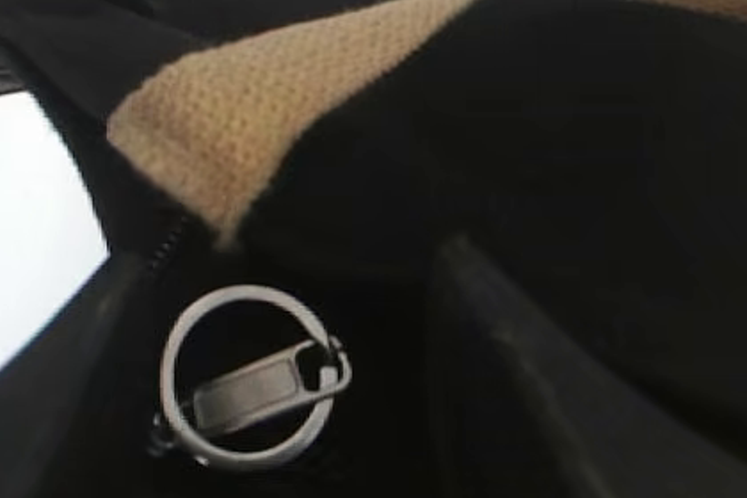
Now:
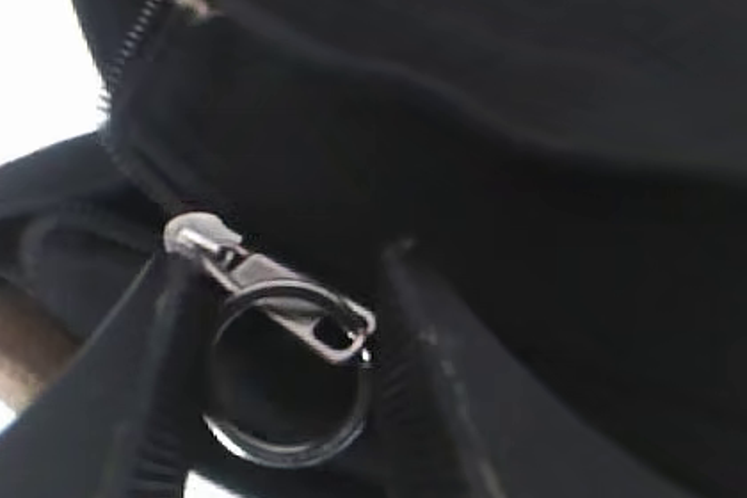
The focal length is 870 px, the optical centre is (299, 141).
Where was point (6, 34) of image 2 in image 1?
[37, 182]
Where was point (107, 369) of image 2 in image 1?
on the gripper
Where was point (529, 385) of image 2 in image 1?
on the gripper
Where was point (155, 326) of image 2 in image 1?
on the gripper
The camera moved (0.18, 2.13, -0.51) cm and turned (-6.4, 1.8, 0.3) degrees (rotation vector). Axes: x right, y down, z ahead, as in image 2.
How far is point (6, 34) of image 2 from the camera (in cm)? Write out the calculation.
Match in image 1: (37, 182)
Lens distortion: small
Without the rotation = (37, 182) rotated by (6.4, -1.8, -0.3) degrees = (7, 86)
Parallax in y = 86 − 34 = 52 px
Pixels from centre = 86 − 141 = -55 px
Depth = (focal length × move down − pixels from centre × move ahead) ÷ parallax = (870 × 2.13 − (-55) × (-0.51)) ÷ 52 = (1853.1 − 28.05) ÷ 52 = 1825.05 ÷ 52 = 35.1 cm
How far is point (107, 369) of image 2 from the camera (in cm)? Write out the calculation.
Match in image 1: it moves with the camera, so can't triangulate
Depth ≈ 8.8 cm
